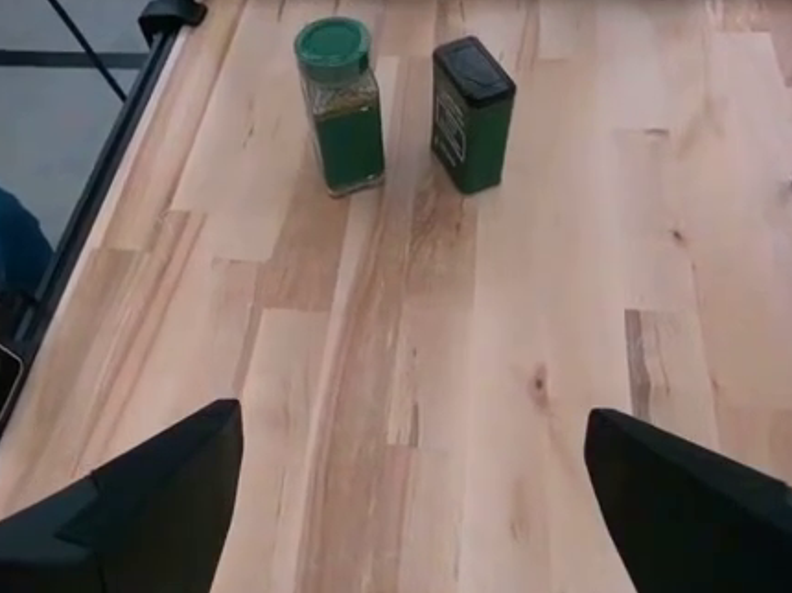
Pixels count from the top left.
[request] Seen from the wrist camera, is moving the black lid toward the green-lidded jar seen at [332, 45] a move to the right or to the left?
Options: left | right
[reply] left
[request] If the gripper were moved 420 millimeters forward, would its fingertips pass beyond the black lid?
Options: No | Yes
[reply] Yes
